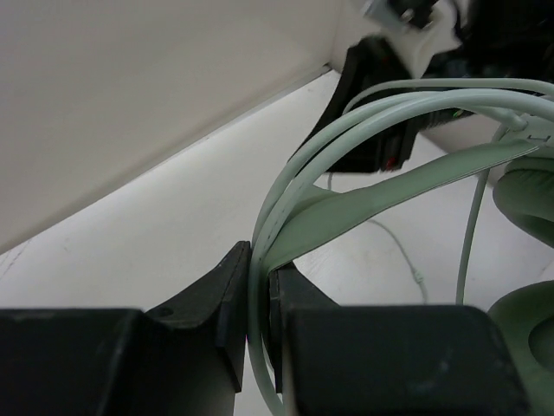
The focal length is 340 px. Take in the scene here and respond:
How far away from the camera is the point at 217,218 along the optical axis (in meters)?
0.699

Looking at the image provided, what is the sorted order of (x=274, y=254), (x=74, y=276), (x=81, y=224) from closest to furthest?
(x=274, y=254) < (x=74, y=276) < (x=81, y=224)

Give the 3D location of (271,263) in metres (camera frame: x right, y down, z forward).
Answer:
(-0.003, 0.017, 0.115)

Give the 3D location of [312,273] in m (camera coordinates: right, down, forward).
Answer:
(0.063, 0.116, 0.650)

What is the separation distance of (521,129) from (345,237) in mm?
570

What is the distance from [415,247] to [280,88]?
52.4cm

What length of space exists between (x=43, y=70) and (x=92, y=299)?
380 millimetres

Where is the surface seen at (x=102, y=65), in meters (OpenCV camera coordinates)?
(-0.281, -0.234, 0.532)

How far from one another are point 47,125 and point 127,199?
0.700 ft

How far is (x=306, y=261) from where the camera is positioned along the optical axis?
66.3cm

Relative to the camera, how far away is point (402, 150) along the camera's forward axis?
0.282 meters

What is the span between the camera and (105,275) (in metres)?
0.626

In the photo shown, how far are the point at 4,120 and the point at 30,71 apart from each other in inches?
3.35

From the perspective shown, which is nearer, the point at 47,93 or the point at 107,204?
the point at 47,93

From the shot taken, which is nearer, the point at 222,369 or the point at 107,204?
the point at 222,369

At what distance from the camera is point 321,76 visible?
0.937 m

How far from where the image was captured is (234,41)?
2.234 feet

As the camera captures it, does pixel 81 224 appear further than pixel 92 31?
Yes

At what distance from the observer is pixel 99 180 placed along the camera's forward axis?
68.8cm

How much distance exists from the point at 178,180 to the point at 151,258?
185 millimetres

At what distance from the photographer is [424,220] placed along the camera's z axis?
72.3 cm

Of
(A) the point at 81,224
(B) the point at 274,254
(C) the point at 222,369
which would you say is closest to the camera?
(C) the point at 222,369

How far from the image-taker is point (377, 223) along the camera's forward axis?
2.338 ft
